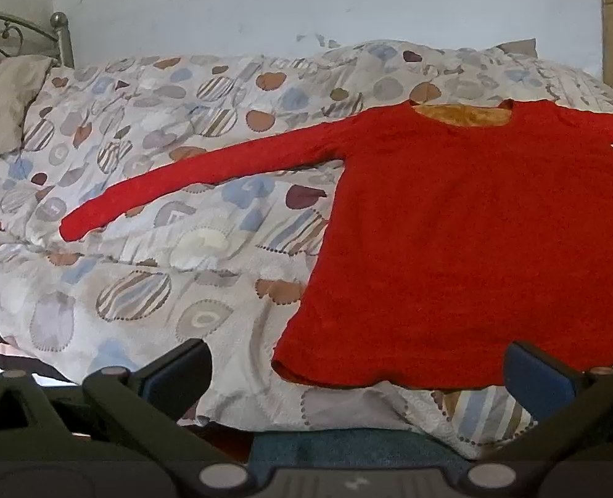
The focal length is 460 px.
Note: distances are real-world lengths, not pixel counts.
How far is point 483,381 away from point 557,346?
54 millimetres

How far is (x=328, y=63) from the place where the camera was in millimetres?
895

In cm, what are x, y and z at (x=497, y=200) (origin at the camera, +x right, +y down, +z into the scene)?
(18.6, -4.7, 41.7)

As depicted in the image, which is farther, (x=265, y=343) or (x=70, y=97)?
(x=70, y=97)

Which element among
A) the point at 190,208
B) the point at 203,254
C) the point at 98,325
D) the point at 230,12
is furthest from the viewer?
the point at 230,12

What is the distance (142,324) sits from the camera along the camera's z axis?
37.2cm

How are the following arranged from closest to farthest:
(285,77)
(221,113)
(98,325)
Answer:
(98,325), (221,113), (285,77)

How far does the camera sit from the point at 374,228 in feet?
1.35

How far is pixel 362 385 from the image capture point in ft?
0.88

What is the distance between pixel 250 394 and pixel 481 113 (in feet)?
1.90

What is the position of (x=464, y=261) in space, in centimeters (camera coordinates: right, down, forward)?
(12.2, 1.0, 34.0)

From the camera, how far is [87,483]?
54mm

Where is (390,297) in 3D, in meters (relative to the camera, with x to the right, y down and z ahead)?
(0.059, 0.035, 0.321)

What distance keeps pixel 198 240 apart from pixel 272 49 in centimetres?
143.0

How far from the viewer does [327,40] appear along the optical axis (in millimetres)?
1633

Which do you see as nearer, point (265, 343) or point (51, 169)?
point (265, 343)

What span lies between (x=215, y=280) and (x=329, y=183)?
0.19 metres

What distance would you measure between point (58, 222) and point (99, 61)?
1.50 m

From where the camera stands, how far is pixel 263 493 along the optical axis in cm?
5.6

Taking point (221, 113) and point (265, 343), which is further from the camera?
point (221, 113)

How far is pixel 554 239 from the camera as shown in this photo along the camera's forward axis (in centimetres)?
33.4

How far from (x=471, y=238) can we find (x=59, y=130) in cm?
84.7

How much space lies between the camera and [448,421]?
0.25 metres
